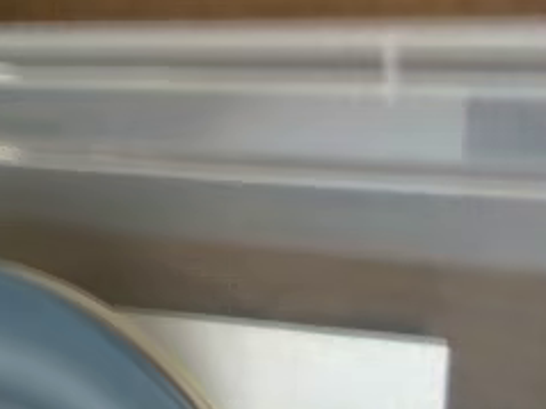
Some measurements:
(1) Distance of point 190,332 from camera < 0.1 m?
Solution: Nope
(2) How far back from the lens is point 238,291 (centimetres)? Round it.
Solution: 23 cm, roughly.
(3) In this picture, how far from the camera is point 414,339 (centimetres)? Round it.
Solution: It's roughly 22 cm from the lens.
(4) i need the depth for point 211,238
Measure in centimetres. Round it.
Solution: Somewhere near 23 cm.
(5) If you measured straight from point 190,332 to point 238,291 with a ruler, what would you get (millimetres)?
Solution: 19 mm
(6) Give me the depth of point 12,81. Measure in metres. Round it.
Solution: Maybe 0.10 m.
